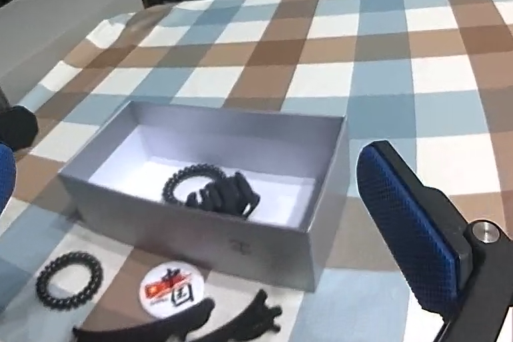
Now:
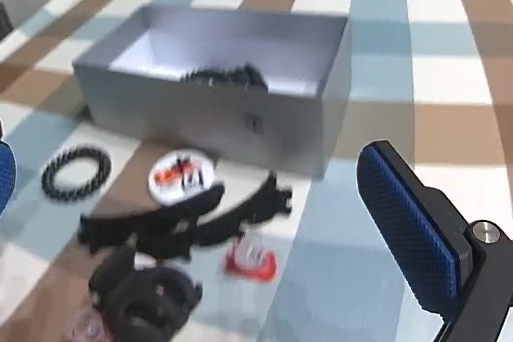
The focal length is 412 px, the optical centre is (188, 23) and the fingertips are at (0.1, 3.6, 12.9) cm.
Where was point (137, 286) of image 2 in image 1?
out of view
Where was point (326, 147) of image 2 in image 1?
[317, 265]
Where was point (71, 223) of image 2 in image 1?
[65, 331]
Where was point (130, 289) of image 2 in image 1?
out of view
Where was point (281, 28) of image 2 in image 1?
[274, 127]
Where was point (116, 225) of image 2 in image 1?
[108, 337]
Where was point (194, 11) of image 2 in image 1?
[185, 108]
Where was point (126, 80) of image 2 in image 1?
[112, 194]
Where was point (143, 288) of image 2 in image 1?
out of view
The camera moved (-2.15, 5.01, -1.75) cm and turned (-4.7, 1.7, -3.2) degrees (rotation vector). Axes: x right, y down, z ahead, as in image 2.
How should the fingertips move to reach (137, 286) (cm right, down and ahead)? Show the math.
Match in image 1: out of view, so can't triangulate
Estimated depth ≈ 15.7 cm
Right of the camera ≈ -2.3 cm
Down from the camera ≈ 11.8 cm
Offset = (right, down, depth) − fingertips = (-2.3, 11.8, 15.7) − (0.1, 3.6, 12.9) = (-2.4, 8.2, 2.8) cm
If I closed now, would that point be between the fingertips? no
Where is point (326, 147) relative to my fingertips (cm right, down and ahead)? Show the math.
Match in image 1: (317, 265)
Lens distortion: too large to triangulate
Estimated depth ≈ 22.2 cm
Right of the camera ≈ 8.0 cm
Down from the camera ≈ 7.2 cm
Offset = (right, down, depth) − fingertips = (8.0, 7.2, 22.2) − (0.1, 3.6, 12.9) = (7.9, 3.6, 9.3) cm
If I closed now, would that point be between the fingertips? no
